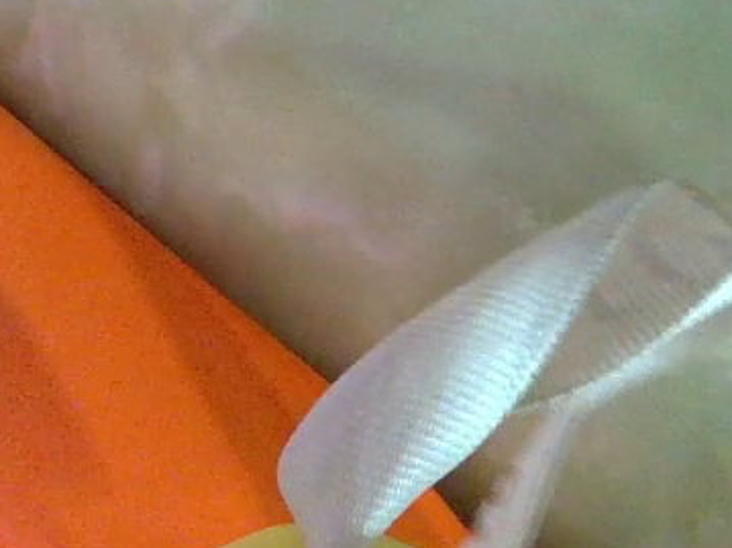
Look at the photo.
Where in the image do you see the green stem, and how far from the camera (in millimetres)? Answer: There isn't a green stem in this view.
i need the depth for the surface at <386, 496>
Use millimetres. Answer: The camera is separated from the surface at <386, 496> by 83 millimetres.
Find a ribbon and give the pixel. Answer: <496, 353>
